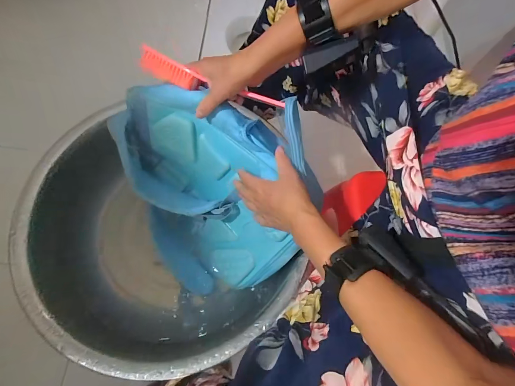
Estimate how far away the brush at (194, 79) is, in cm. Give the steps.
Edge pixels: (141, 47), (284, 107)
Real size parallel to the image plane ~ 23.0 cm
Size in pixels = sqrt((284 - 141)**2 + (107 - 47)**2) = 155 px
Focal length ~ 280 px
Distance from the camera = focal length * real size / size in pixels = 280 * 23.0 / 155 = 41.5 cm
